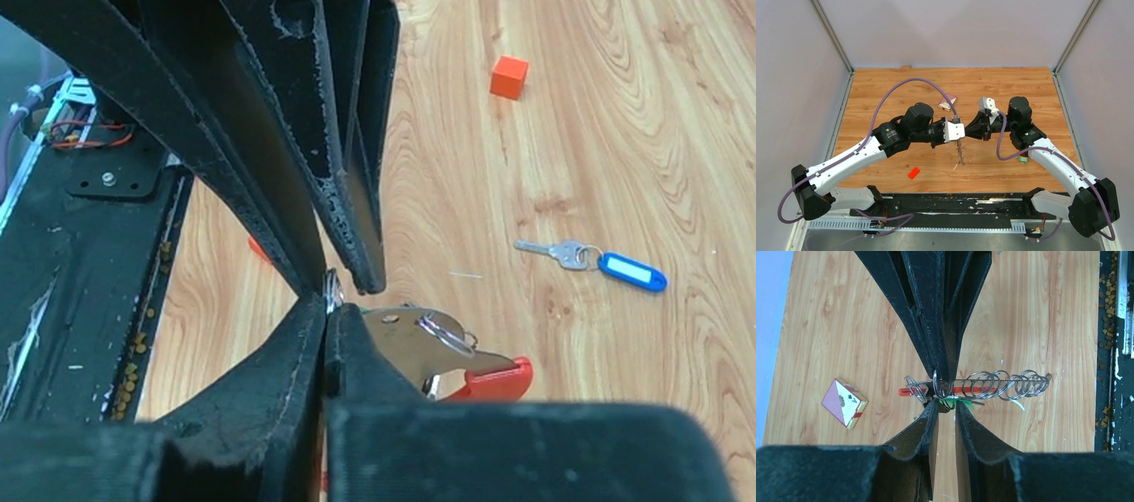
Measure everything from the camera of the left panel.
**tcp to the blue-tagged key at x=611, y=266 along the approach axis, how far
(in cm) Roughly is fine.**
about 19cm

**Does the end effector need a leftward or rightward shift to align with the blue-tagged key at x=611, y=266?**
right

